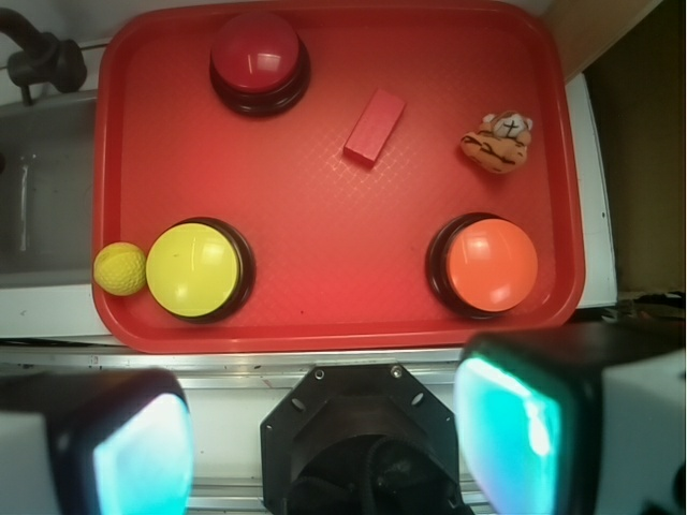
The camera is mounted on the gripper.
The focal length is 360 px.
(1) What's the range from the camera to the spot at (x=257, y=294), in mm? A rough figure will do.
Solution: About 285 millimeters.
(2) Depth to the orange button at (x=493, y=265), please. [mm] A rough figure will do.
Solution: About 256 millimeters.
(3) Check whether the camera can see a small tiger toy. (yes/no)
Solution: Yes.
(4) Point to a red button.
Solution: (x=259, y=55)
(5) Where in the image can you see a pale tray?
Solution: Not in frame.
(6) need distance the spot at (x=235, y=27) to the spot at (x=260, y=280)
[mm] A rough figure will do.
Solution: About 201 millimeters.
